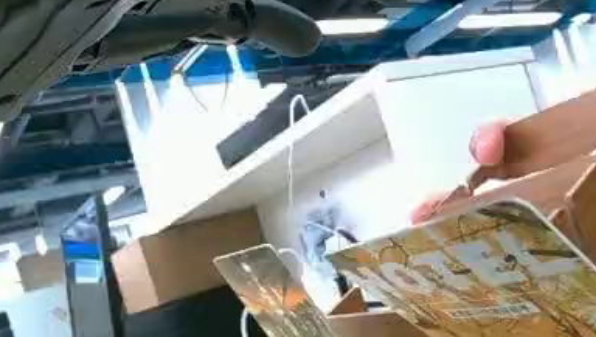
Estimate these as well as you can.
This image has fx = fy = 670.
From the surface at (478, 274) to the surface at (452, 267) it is 0.5 cm.
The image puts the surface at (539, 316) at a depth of 10.0 cm.
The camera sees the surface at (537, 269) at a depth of 8.9 cm.
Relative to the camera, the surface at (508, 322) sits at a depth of 10.6 cm.
